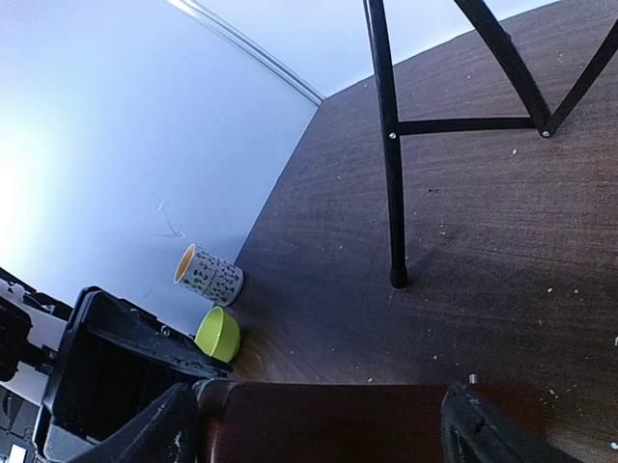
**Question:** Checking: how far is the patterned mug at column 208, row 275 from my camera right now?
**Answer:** 0.593 m

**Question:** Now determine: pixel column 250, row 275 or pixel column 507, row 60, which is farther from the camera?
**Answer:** pixel column 250, row 275

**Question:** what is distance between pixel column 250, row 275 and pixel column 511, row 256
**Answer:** 0.494 m

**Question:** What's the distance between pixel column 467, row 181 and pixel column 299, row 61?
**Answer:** 0.631 m

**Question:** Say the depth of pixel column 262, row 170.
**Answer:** 0.824 m

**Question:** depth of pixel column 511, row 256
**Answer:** 0.239 m

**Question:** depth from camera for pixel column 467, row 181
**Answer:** 0.317 m

